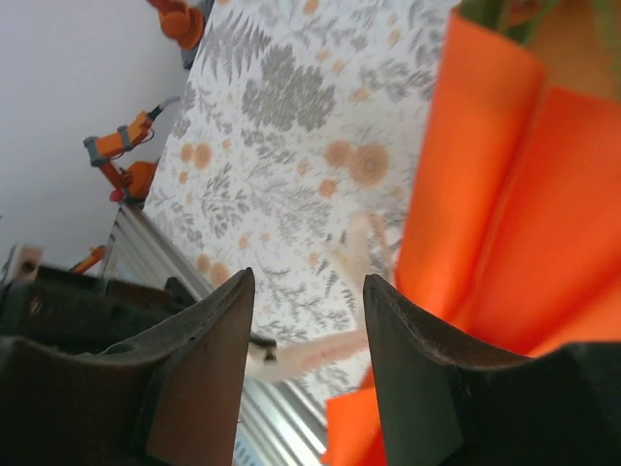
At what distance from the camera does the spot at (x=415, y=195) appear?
Around 0.307 m.
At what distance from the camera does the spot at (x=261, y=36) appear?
Around 0.500 m.
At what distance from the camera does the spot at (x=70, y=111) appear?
Around 0.576 m.
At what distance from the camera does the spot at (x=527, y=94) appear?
Around 0.240 m.
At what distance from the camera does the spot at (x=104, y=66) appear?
Around 0.575 m.
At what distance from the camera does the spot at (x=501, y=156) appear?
Around 0.253 m.
